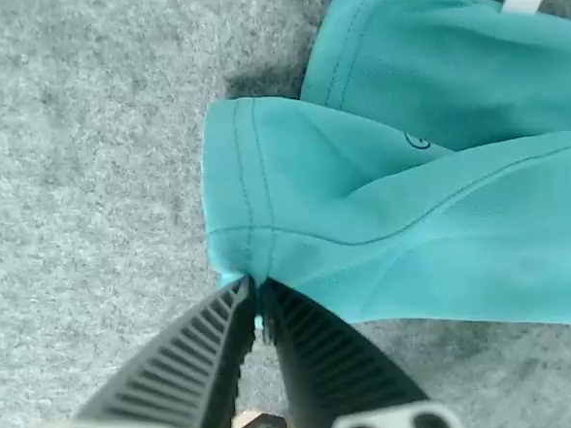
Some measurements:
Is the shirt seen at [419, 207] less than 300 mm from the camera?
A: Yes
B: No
A
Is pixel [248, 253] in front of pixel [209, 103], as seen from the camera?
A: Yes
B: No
A
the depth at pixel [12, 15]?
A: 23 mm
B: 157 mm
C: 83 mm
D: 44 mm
B
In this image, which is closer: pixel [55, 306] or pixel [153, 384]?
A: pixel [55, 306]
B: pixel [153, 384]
B
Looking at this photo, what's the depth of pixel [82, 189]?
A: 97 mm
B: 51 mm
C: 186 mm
C
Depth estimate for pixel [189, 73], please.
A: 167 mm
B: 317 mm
A
